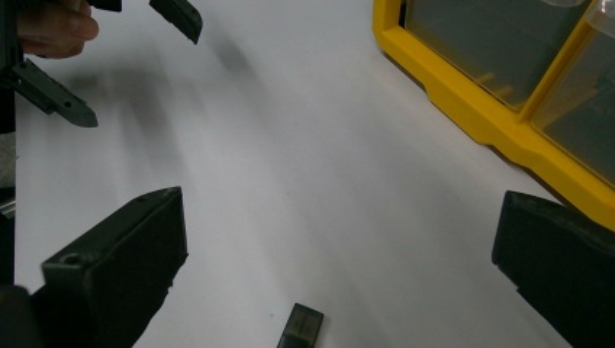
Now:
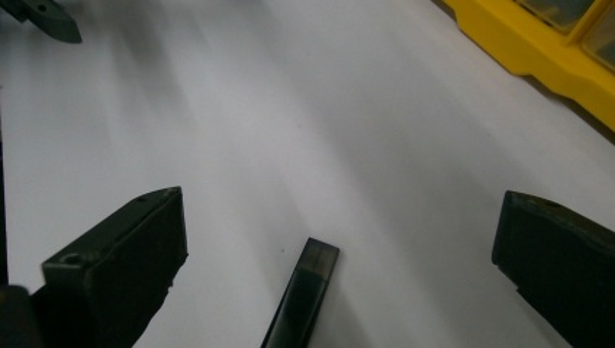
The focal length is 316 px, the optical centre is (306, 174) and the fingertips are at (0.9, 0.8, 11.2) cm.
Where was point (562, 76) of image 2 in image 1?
[517, 149]
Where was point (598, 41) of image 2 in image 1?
[544, 120]
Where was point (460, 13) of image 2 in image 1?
[429, 88]
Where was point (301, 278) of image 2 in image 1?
[288, 344]
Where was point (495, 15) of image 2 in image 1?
[457, 93]
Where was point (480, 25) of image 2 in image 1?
[447, 100]
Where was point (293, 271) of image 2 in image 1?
[281, 337]
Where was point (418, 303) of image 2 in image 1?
out of view
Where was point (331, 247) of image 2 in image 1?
[316, 312]
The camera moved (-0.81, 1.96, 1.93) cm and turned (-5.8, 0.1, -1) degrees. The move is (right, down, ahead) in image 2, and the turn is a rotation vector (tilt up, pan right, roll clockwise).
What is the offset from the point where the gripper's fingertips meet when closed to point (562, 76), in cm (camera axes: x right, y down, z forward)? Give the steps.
Match in image 1: (517, 149)
Lens distortion: small
With the camera's turn undone = (517, 149) rotated by (5.8, -0.1, 1) degrees = (520, 120)
Disparity in y = 120 - 76 = 44 px
Pixels from centre = 120 - 174 = -54 px
Depth = (focal length * move down - pixels from centre * move ahead) / disparity = (316 * 1.96 - (-54) * 1.93) / 44 = (619.36 - (-104.22)) / 44 = 723.58 / 44 = 16.4 cm
Right of the camera ≈ 13.4 cm
Down from the camera ≈ -5.2 cm
Offset = (right, down, depth) - fingertips = (13.4, -5.2, 16.4) - (0.9, 0.8, 11.2) = (12.5, -6.0, 5.2) cm
If I closed now, would that point be between the fingertips? no
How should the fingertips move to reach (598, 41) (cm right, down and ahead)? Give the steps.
Match in image 1: (544, 120)
Lens distortion: small
With the camera's turn undone = (544, 120) rotated by (5.8, -0.1, 1) degrees = (550, 91)
Disparity in y = 91 - 41 = 50 px
Pixels from centre = 91 - 174 = -83 px
Depth = (focal length * move down - pixels from centre * move ahead) / disparity = (316 * 1.96 - (-83) * 1.93) / 50 = (619.36 - (-160.19)) / 50 = 779.55 / 50 = 15.6 cm
Right of the camera ≈ 14.5 cm
Down from the camera ≈ -6.7 cm
Offset = (right, down, depth) - fingertips = (14.5, -6.7, 15.6) - (0.9, 0.8, 11.2) = (13.6, -7.5, 4.4) cm
If I closed now, would that point be between the fingertips? no
